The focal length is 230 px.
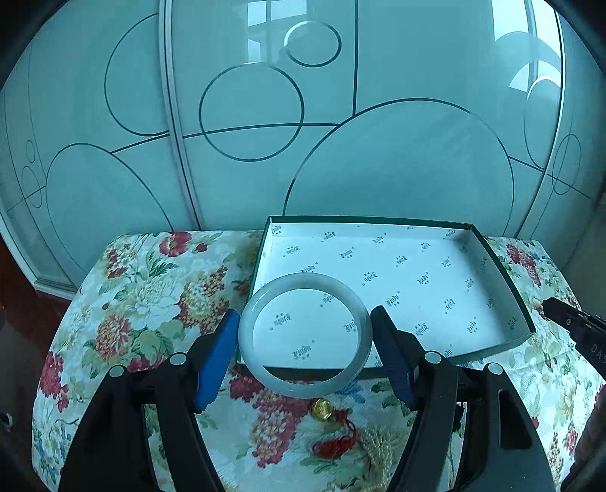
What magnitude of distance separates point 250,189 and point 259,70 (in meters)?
0.186

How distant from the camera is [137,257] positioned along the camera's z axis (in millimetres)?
308

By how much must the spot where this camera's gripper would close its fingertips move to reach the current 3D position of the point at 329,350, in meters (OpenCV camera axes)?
(0.023, 0.058, 0.079)

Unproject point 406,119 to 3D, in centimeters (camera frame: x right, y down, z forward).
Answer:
(14.3, -19.1, 27.0)

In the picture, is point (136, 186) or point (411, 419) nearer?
point (411, 419)

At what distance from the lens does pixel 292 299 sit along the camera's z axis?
25.5 cm

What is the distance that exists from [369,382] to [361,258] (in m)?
0.165

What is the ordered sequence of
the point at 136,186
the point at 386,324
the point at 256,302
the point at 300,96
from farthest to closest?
the point at 136,186 → the point at 300,96 → the point at 256,302 → the point at 386,324

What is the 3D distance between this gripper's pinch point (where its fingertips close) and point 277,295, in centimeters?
2.0

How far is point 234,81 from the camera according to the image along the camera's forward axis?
0.779 feet

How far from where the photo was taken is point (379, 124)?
0.916 ft

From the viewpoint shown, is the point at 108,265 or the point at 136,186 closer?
the point at 108,265

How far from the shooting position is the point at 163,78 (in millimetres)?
213

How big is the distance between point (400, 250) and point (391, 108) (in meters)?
0.205

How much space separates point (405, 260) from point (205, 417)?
30.2 centimetres

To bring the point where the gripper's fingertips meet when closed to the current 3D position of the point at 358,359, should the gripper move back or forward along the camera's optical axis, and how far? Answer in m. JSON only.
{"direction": "back", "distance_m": 0.024}

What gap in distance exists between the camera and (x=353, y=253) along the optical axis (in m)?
0.312

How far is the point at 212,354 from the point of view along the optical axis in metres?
0.078

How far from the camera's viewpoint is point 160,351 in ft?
0.648

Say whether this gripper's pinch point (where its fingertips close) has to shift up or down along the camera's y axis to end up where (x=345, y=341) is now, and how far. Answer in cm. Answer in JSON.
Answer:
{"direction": "down", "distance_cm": 5.2}

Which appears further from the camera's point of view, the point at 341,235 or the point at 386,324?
the point at 341,235

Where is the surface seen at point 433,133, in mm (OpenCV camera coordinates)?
(192, -180, 279)

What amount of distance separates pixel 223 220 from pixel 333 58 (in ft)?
1.031

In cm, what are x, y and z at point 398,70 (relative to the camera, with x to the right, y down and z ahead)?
(12.5, -24.6, 22.1)

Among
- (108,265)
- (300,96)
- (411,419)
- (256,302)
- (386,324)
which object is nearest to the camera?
(386,324)

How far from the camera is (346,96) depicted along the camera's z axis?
25.5cm

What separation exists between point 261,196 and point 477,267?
362 mm
